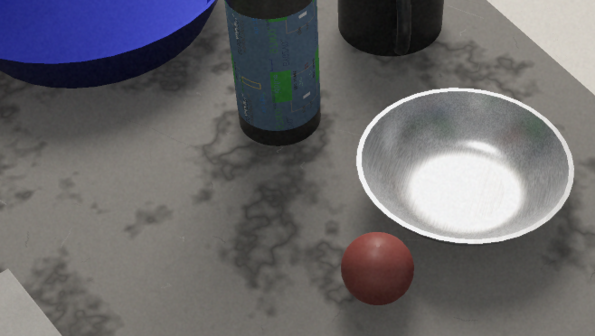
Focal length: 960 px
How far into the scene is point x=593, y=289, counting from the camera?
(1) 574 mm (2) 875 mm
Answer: (1)
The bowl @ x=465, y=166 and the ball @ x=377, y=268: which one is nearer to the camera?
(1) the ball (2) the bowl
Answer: (1)
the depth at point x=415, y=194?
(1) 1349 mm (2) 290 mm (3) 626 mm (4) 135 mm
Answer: (3)
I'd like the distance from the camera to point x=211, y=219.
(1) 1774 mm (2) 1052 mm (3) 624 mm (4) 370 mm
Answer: (3)
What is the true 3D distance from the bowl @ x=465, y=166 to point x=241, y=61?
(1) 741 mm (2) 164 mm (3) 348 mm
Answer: (2)
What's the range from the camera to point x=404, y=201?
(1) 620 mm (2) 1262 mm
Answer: (1)
